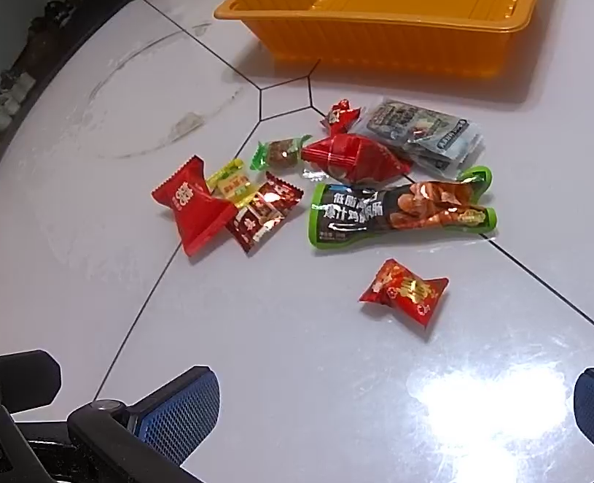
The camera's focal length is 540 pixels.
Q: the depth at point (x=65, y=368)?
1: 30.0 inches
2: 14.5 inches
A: 2
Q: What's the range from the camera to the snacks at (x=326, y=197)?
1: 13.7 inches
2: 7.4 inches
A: 1
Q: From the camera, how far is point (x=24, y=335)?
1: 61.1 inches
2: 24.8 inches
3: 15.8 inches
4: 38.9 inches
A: 3
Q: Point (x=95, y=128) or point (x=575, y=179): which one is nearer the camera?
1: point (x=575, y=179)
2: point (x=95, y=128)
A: 1
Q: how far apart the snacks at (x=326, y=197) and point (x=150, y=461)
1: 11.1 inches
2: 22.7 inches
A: 1
